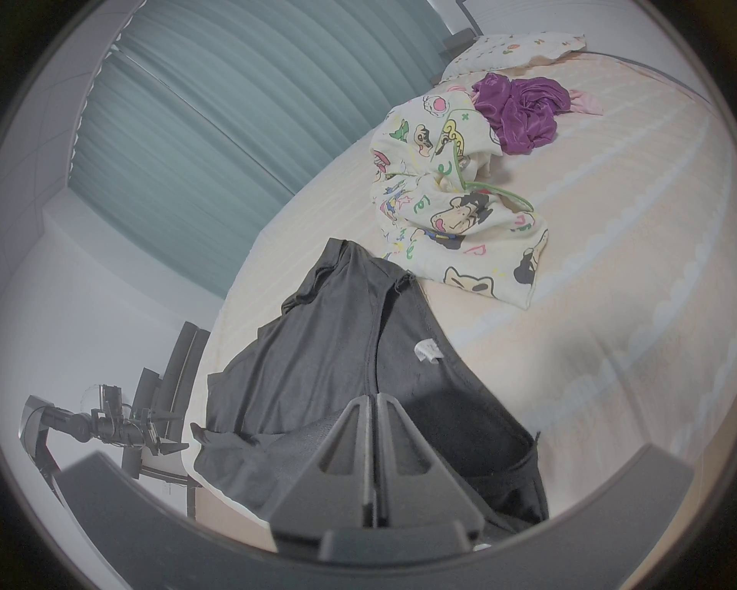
Kindly provide the distance between the spot at (184, 277) and the spot at (228, 264). I need it in centimetres. Format: JSON
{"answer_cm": 64.3}
Depth check: which is nearer the camera, the spot at (184, 277) or the spot at (250, 305)? Format: JSON
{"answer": "spot at (250, 305)"}
i need the depth for the spot at (303, 378)
I need it in centimetres. Format: JSON
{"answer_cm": 22.2}
Report the depth value at the spot at (319, 190). I need it in centimetres. Format: JSON
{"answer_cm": 74.7}
How far away from the viewer does the spot at (228, 264) sit? I need it in centimetres. Format: JSON
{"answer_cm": 186.7}
Where along the depth axis is the spot at (299, 246), counting from the camera? I need it in centimetres. Format: JSON
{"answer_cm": 50.2}
